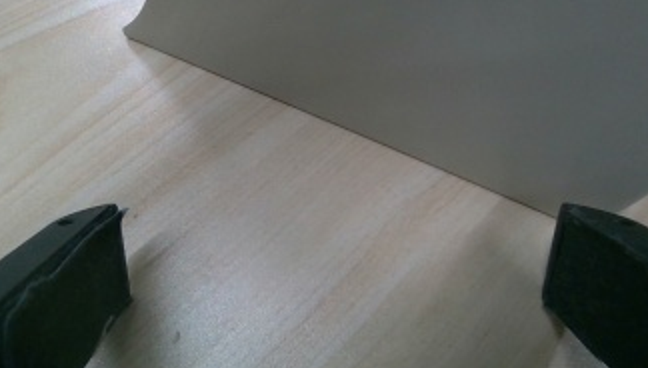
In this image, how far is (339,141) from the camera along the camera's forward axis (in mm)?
119

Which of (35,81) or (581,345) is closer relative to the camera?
(581,345)

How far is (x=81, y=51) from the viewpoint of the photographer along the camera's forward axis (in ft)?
0.419

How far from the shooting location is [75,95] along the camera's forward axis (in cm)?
12.0

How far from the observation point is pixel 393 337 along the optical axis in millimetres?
95

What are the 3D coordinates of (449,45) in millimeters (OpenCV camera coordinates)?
(24, -27, 87)

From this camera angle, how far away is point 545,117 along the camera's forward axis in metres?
0.090

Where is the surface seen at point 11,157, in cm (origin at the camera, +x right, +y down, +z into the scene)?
(-8.3, -0.7, 10.9)

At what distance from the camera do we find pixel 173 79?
12.5cm

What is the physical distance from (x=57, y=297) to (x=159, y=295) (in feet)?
0.117

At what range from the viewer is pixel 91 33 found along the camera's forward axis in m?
0.132

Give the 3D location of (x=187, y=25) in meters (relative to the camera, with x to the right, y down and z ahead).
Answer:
(-0.037, -0.043, 0.114)

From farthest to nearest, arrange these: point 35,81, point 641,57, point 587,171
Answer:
point 35,81
point 587,171
point 641,57

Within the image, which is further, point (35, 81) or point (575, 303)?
point (35, 81)

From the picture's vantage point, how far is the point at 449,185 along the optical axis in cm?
11.5

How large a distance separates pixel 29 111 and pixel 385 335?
0.112 m

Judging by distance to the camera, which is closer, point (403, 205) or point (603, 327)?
point (603, 327)

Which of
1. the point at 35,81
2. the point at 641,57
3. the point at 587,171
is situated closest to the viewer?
the point at 641,57

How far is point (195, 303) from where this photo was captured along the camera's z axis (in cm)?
9.5

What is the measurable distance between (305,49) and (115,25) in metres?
0.071

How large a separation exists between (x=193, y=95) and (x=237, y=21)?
0.028 meters

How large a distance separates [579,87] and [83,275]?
0.302 ft

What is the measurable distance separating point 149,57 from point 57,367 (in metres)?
0.095
